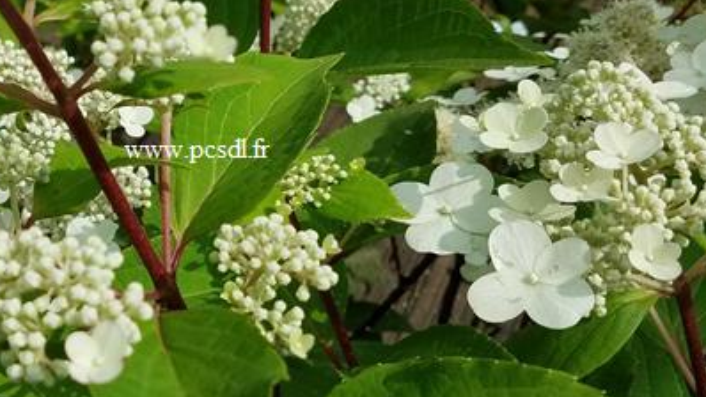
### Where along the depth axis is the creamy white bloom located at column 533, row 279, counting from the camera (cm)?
Maybe 52.5 centimeters.

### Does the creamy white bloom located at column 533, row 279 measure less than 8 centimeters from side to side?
yes

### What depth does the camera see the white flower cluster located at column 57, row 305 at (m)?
It's 0.454 meters away.

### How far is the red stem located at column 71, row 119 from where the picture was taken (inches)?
Its depth is about 19.2 inches.

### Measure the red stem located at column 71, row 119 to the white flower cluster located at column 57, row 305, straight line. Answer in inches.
My estimate is 2.4 inches.

